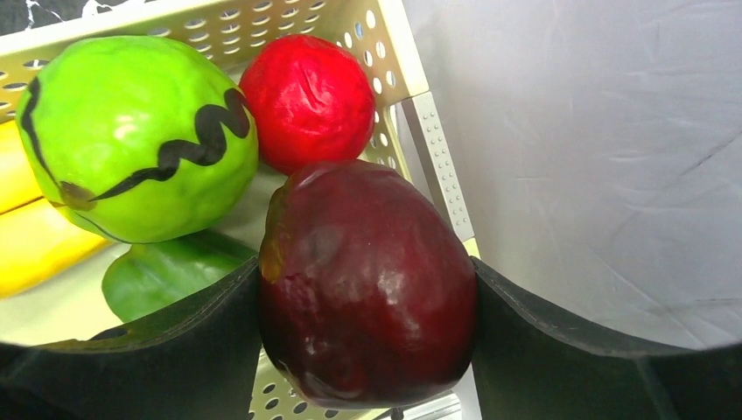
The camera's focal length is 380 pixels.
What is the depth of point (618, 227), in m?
0.138
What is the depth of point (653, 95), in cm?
11.7
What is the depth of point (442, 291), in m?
0.103
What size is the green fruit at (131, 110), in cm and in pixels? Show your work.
Physical span ≈ 7.4 cm
Opposite edges: (109, 36), (169, 239)
Apparent span = sqrt((169 - 109)^2 + (239 - 36)^2) = 212 px
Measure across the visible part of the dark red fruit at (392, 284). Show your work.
Physical span ≈ 6.5 cm
Opposite edges: (260, 284), (476, 284)
Apparent span = 476 - 260 = 216 px
